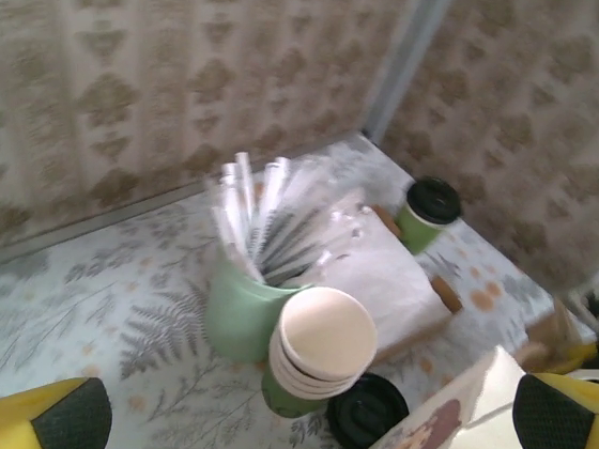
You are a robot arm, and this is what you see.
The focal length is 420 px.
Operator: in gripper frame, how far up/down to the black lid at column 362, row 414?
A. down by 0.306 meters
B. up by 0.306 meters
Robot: A. down by 0.306 meters
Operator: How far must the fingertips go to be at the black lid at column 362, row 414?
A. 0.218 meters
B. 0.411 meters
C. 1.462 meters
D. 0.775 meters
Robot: B. 0.411 meters
